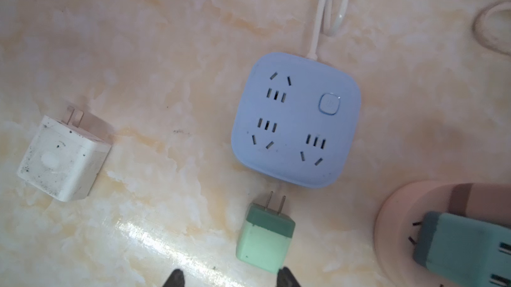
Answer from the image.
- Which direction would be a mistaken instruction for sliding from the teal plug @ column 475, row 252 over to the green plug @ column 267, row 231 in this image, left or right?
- right
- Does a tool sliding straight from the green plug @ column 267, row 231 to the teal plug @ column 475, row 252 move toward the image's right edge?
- yes
